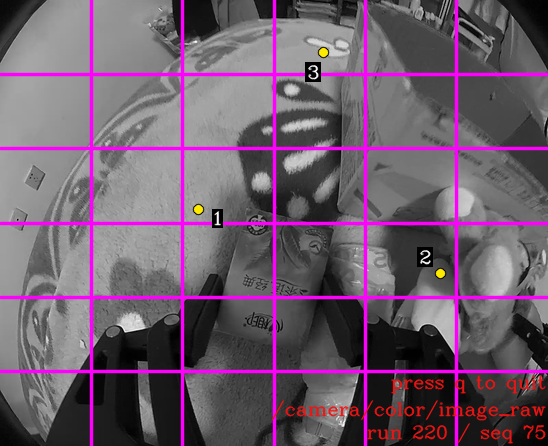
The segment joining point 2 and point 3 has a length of 11.7 inches.
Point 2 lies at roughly 3.8 inches from the camera.
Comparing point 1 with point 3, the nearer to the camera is point 1.
